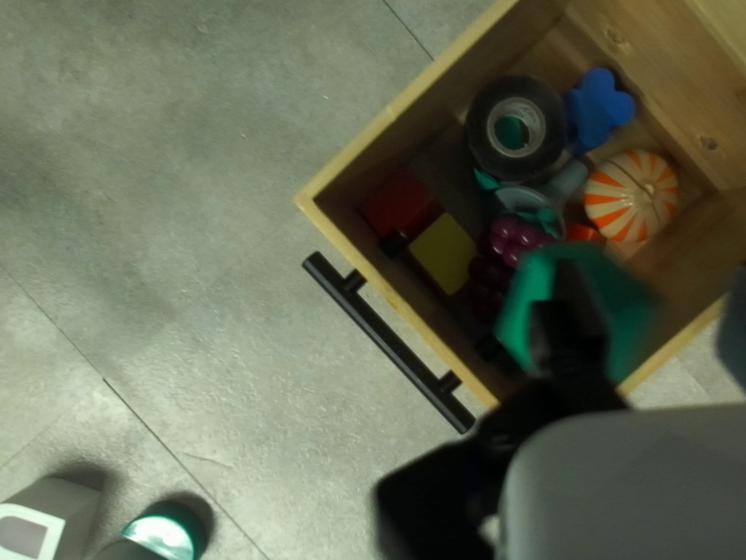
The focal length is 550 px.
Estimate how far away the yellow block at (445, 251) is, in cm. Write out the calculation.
Actual size ≈ 4.0 cm
Endpoints: (426, 229), (467, 277)
Apparent size = √((467 - 426)² + (277 - 229)²) = 63 px
Distance from the camera = focal length × actual size / apparent size = 550 × 4.0 / 63 = 34.9 cm
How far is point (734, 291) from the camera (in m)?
0.15
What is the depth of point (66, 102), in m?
0.36
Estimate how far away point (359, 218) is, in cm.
31.3
